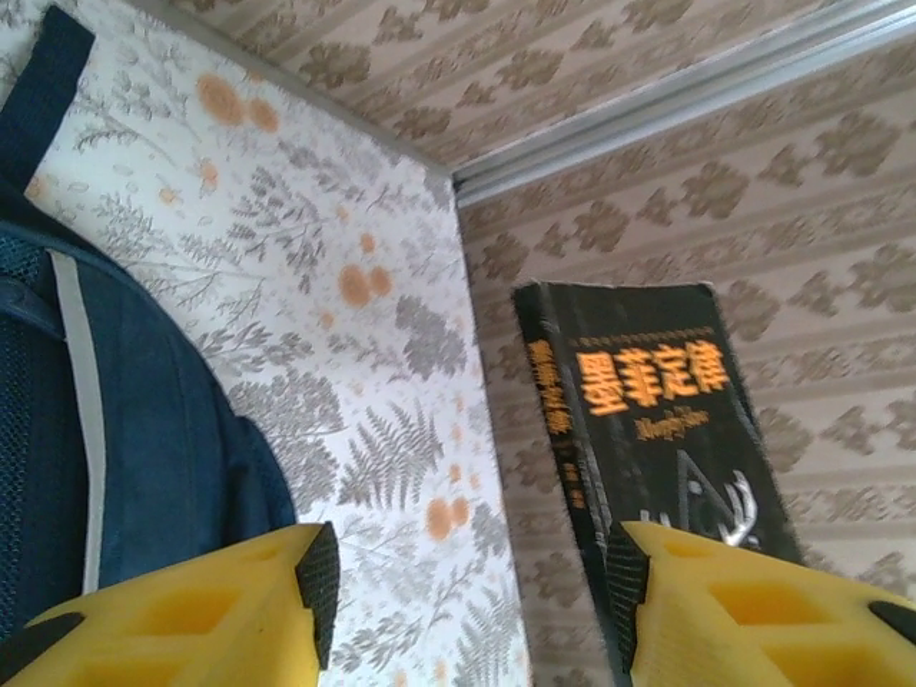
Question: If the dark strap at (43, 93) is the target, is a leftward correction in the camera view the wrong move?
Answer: no

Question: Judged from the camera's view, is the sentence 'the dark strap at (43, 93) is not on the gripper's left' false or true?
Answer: false

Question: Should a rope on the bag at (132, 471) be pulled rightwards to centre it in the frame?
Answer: yes

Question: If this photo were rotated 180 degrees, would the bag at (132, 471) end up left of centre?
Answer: no

